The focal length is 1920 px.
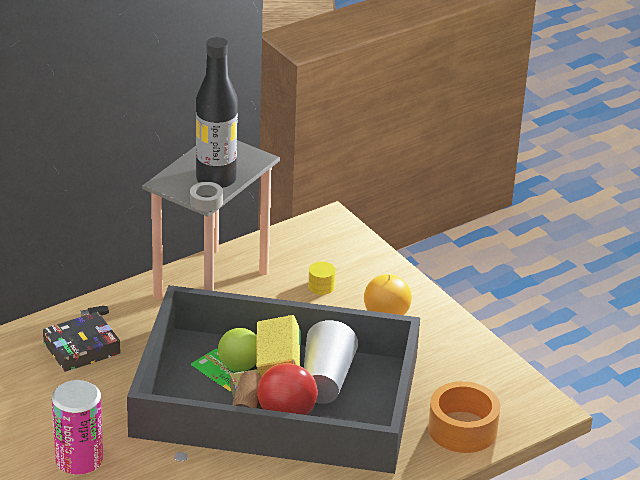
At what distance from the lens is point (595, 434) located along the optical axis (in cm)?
383.3

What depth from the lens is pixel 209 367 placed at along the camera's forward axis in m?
2.825

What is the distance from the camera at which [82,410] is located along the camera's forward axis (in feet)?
8.416

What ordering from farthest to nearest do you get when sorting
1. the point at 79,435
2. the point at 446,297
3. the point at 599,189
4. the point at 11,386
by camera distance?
1. the point at 599,189
2. the point at 446,297
3. the point at 11,386
4. the point at 79,435

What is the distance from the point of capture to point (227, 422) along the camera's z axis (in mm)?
2655

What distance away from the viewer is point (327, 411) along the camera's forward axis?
2.757 m

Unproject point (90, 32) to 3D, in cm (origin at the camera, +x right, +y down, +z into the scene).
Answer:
(-36.3, -32.9, 303.3)

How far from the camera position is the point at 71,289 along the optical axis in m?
3.296

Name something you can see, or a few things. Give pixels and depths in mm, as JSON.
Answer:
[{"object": "box", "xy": [81, 341], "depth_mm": 2824}, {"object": "bottle", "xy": [216, 119], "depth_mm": 2761}]

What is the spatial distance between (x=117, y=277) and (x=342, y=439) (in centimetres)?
83.0

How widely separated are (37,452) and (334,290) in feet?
1.871

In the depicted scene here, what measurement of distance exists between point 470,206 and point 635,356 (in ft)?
1.864

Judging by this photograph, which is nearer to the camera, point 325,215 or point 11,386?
point 11,386

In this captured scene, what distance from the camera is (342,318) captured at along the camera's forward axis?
9.299ft

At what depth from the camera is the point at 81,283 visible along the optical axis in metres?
3.302

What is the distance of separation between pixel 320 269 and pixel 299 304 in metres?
0.151

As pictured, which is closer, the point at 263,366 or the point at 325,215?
the point at 263,366

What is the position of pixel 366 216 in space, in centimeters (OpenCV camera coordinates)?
(10.2, -5.1, 418.6)
